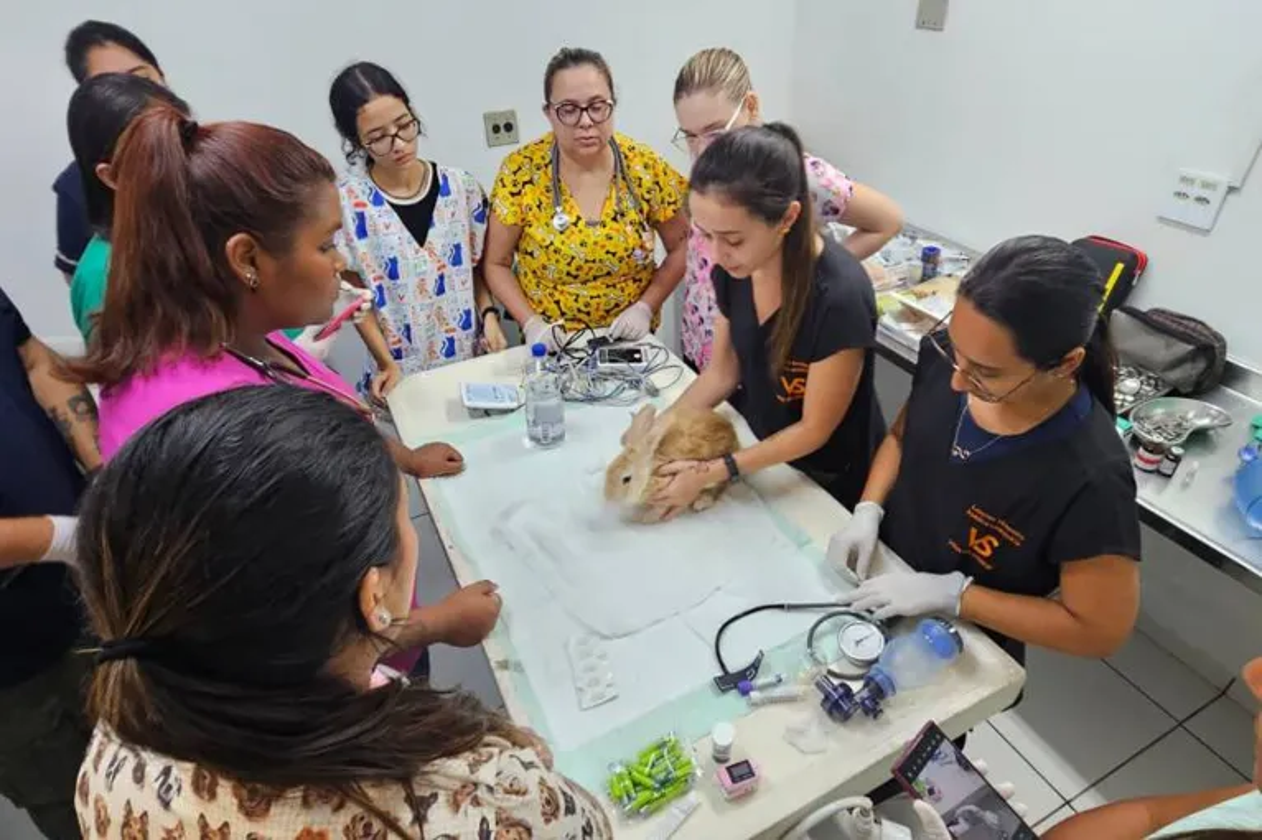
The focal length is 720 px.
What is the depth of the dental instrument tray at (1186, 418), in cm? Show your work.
Endpoints: (1130, 421), (1231, 421)
Real span ≈ 25.1 cm
Span in pixels = 1231 - 1130 = 101 px
Depth = focal length · real span / span in pixels = 720 · 25.1 / 101 = 178.9 cm
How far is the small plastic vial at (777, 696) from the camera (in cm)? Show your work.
Endpoints: (747, 699), (807, 689)
Real span ≈ 9.0 cm
Span in pixels = √((807 - 747)² + (699 - 689)²) = 61 px
Depth = focal length · real span / span in pixels = 720 · 9.0 / 61 = 106.2 cm
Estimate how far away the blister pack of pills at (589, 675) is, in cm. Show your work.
Endpoints: (581, 631), (598, 707)
Real span ≈ 11.9 cm
Span in pixels = √((598 - 581)² + (707 - 631)²) = 78 px
Depth = focal length · real span / span in pixels = 720 · 11.9 / 78 = 109.8 cm
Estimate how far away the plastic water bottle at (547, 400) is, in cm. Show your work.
Endpoints: (540, 342), (547, 447)
Real span ≈ 23.6 cm
Span in pixels = √((547 - 540)² + (447 - 342)²) = 105 px
Depth = focal length · real span / span in pixels = 720 · 23.6 / 105 = 161.8 cm
